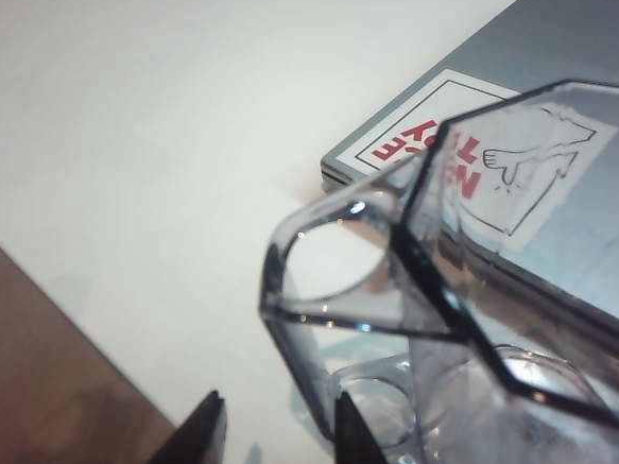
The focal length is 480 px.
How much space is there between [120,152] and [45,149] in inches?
1.96

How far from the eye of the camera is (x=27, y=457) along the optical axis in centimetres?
16.8

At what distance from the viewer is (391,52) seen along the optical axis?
0.320 meters

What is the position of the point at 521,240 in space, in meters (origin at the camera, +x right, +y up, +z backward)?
(0.079, -0.003, -0.178)

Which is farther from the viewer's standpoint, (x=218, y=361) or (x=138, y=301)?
(x=138, y=301)

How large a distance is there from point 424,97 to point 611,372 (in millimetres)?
151

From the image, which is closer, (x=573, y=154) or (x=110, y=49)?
(x=573, y=154)

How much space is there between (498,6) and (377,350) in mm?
289

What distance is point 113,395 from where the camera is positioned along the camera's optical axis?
180 mm

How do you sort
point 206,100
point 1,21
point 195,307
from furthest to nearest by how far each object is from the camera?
point 1,21 → point 206,100 → point 195,307

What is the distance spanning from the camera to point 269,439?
0.162m

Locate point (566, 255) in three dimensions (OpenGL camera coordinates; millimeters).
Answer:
(92, -8, -171)

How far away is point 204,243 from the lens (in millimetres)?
224

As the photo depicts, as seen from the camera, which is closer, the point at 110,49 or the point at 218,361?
the point at 218,361

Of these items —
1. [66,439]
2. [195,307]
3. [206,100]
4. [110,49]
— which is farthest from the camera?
[110,49]

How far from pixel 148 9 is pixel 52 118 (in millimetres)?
156

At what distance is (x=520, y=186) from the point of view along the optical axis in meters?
0.196

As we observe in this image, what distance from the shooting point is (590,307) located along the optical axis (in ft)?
0.518

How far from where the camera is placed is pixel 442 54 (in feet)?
1.019

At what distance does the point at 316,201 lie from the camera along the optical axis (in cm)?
22.8

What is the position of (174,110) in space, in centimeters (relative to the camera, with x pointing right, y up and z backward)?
(-8.4, 7.6, -30.3)

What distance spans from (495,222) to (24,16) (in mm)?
452

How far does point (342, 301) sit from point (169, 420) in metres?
0.075
